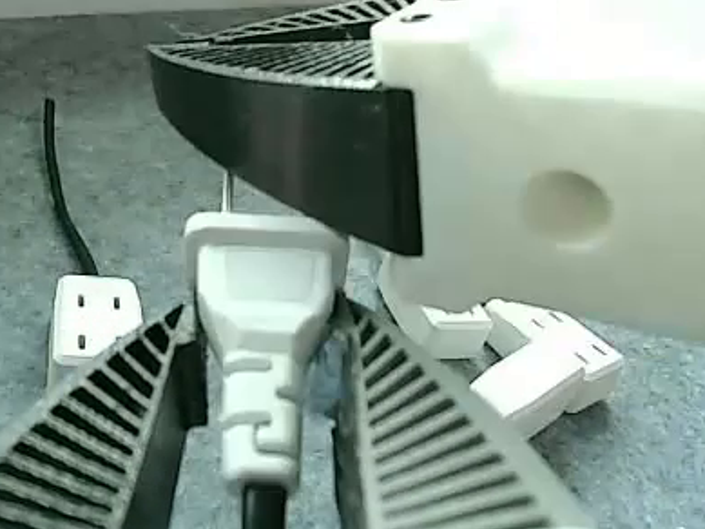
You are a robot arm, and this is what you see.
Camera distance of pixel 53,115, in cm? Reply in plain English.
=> Pixel 53,115 sits 40.0cm from the camera.
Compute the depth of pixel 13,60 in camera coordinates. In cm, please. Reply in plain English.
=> Looking through the camera, pixel 13,60 is about 43.9cm away.
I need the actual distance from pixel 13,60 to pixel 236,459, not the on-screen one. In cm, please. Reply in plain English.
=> The distance from pixel 13,60 to pixel 236,459 is 39.6cm.
